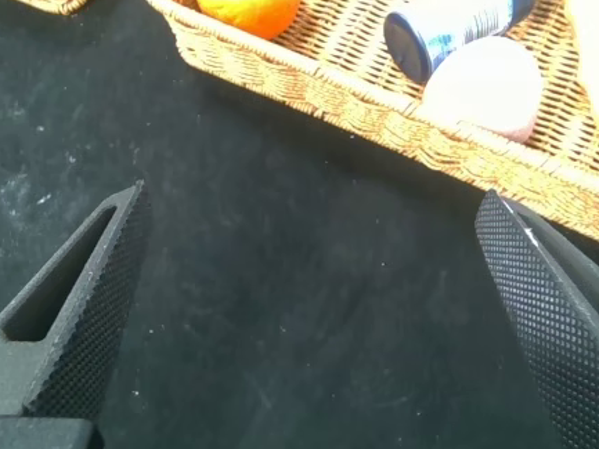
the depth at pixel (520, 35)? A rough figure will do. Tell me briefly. I'd estimate 311mm.
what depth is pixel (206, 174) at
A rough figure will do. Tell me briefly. I'd estimate 317mm.
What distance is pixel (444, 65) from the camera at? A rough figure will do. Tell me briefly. About 261mm.
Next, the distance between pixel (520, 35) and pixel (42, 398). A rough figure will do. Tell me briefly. Roughly 346mm in a straight line.
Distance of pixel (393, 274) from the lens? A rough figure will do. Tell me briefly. Depth: 290mm.
